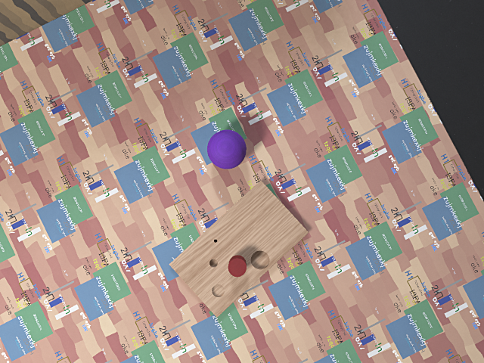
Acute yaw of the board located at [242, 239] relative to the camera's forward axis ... 49 deg
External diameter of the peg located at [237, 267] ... 31 mm
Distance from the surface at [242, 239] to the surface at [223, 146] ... 168 mm
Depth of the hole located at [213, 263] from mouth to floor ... 8 mm
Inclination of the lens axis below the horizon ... 88 deg
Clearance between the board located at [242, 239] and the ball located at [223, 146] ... 48 mm
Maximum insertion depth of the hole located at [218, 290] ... 4 mm
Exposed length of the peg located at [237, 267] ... 30 mm
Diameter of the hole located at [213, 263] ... 15 mm
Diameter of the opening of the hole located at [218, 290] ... 22 mm
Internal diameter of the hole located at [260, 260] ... 33 mm
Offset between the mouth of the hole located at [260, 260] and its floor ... 9 mm
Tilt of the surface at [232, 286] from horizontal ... 0 deg
